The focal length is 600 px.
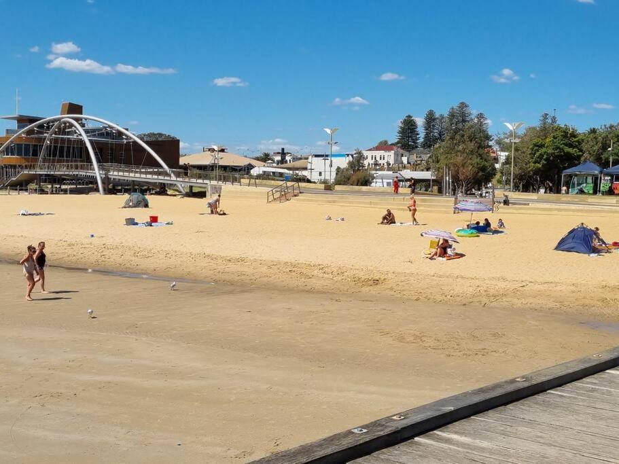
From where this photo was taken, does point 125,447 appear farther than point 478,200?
No

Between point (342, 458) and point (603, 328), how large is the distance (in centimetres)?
1049

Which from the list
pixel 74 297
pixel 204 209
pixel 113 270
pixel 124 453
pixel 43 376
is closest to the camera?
pixel 124 453

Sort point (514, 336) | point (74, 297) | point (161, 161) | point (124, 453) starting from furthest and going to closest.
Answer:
point (161, 161)
point (74, 297)
point (514, 336)
point (124, 453)

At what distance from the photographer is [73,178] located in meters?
66.8

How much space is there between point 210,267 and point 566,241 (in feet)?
40.4

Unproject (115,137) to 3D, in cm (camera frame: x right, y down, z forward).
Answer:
(-2457, -1194, 7612)

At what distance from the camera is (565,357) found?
967 centimetres

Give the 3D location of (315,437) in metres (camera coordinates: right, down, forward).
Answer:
(0.06, 1.99, 5.81)

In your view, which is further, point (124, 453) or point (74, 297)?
point (74, 297)

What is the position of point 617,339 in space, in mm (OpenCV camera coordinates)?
(5703, 1989, 11156)

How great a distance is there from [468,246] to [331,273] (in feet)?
20.5

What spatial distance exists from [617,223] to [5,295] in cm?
2615

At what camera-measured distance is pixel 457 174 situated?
212 ft

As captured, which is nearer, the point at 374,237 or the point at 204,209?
the point at 374,237

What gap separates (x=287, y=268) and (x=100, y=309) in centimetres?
716

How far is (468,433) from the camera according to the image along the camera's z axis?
3.91m

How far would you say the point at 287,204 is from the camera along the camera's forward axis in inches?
1570

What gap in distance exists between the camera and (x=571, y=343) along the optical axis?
10719 millimetres

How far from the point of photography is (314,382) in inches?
312

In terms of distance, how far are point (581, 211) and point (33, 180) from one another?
64.2 meters

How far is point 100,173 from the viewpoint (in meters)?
57.9

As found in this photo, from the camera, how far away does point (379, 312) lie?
514 inches
